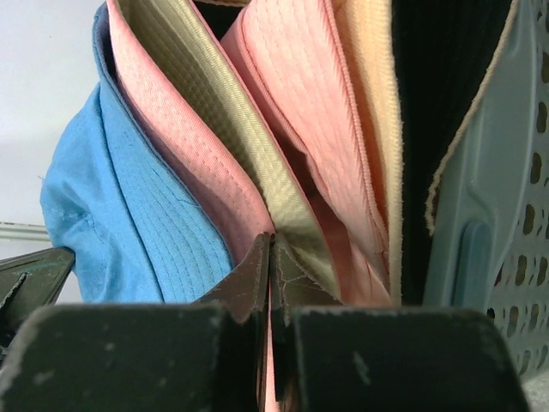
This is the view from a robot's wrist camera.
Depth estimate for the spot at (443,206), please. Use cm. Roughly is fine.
about 10cm

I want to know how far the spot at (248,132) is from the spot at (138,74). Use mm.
about 51mm

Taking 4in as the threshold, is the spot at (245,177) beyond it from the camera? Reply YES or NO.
YES

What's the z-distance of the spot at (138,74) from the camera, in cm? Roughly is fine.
about 13cm

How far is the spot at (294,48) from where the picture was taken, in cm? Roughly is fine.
about 10cm

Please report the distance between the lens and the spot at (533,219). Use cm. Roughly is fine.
about 14cm

